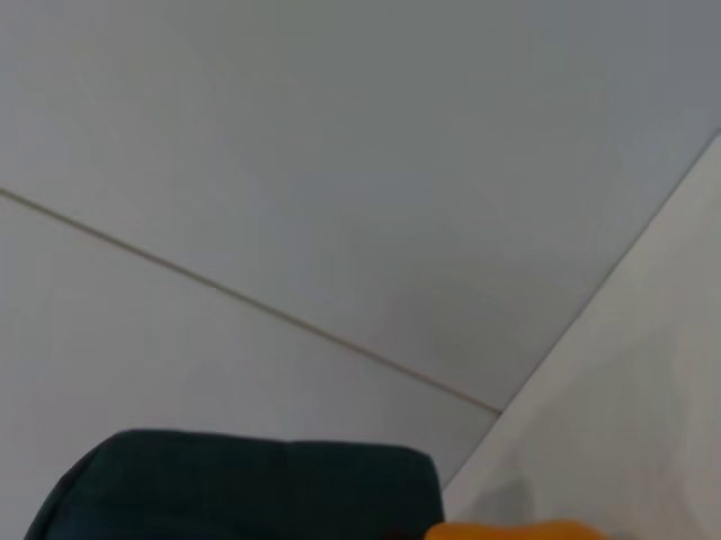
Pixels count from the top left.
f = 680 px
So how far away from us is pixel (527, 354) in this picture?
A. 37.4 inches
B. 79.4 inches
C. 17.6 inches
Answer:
C
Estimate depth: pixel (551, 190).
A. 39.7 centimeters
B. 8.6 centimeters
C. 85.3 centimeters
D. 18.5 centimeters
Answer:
A
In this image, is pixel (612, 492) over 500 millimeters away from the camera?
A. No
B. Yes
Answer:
A
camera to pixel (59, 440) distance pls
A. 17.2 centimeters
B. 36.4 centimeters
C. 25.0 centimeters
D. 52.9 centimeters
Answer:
D
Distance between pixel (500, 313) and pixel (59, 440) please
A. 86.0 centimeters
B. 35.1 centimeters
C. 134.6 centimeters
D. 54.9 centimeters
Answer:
B
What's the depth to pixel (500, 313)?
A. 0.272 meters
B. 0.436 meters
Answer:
B
